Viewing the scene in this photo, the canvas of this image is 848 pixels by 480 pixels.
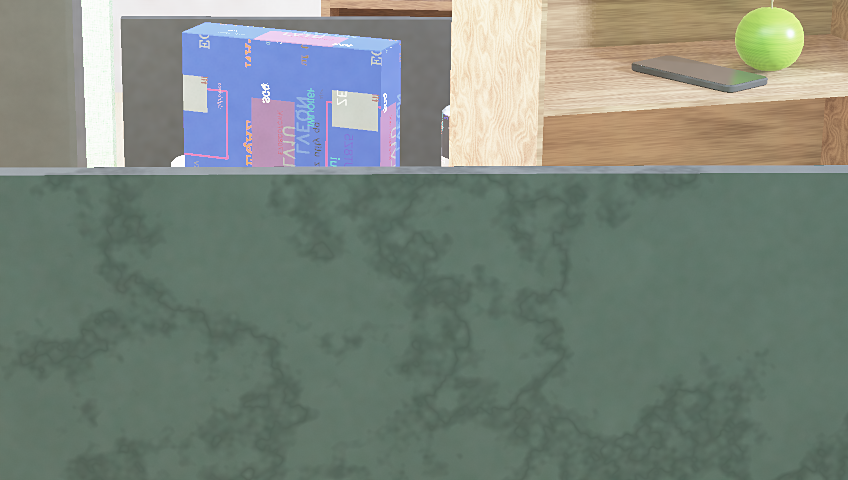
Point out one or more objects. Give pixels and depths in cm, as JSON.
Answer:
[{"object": "phone", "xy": [699, 74], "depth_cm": 219.6}]

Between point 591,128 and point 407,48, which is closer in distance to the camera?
point 591,128

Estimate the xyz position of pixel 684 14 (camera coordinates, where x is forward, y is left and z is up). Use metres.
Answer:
(2.379, -0.297, 0.257)

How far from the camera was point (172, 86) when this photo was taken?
9.387ft

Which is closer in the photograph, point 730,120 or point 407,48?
point 730,120

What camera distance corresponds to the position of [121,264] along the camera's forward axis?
144.7 centimetres

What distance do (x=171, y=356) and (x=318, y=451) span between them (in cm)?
12.7

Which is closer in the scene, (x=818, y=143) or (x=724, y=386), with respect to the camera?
(x=724, y=386)

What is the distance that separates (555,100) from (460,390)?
2.209 ft

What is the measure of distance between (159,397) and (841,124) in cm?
120.1

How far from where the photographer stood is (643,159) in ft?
7.928

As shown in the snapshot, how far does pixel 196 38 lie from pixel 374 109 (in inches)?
7.72

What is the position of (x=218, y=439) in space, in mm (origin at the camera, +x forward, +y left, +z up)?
(1491, 147, -143)

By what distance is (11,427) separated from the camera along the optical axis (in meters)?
1.477

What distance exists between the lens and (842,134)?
243.9 centimetres

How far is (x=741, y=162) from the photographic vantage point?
2.459 m

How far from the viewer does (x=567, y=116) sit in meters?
2.369

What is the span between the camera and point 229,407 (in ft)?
4.871
